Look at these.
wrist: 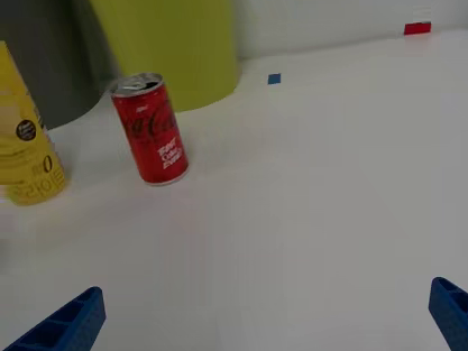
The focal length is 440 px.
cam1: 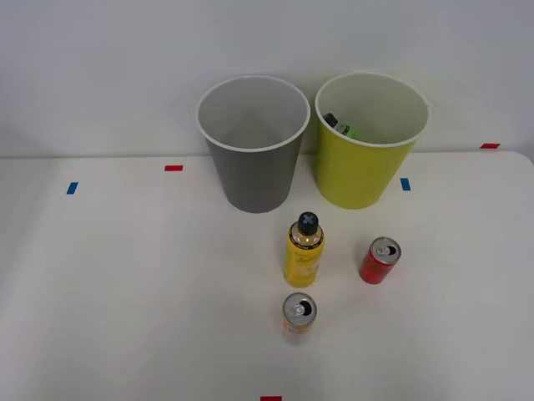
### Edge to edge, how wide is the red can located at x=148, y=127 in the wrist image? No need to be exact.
~5 centimetres

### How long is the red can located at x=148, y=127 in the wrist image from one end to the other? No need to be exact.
~11 centimetres

